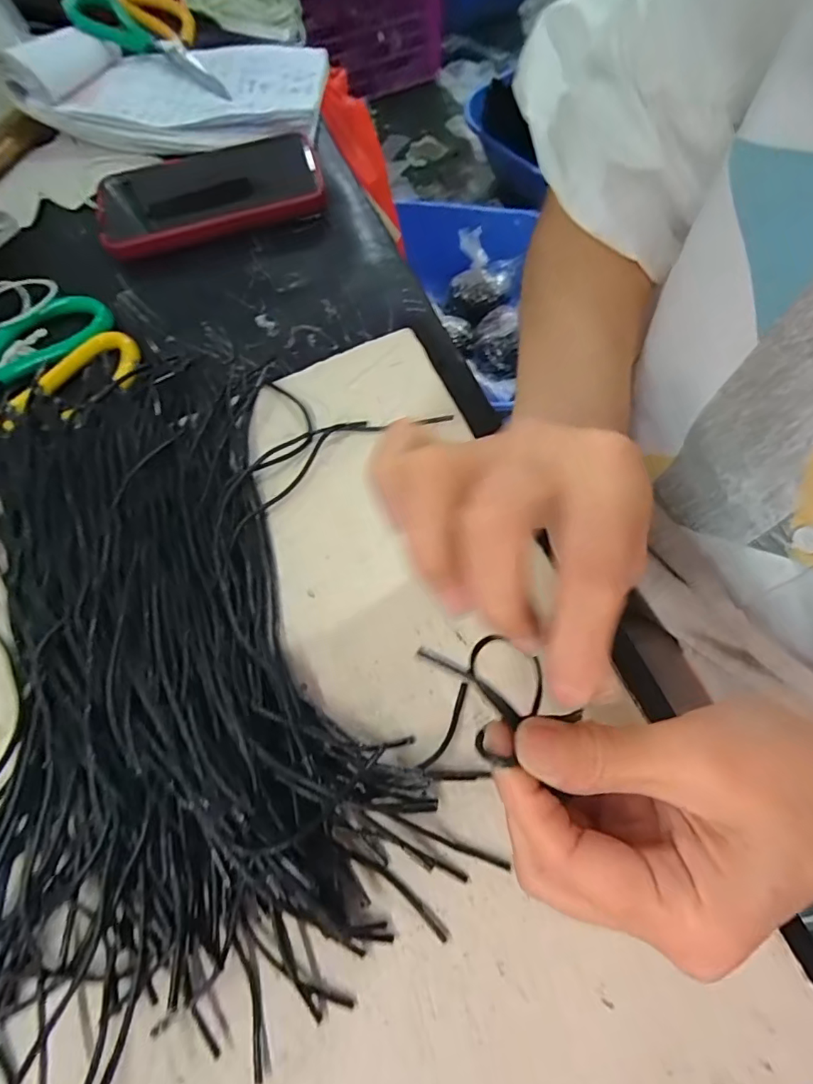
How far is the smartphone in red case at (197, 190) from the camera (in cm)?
38.4
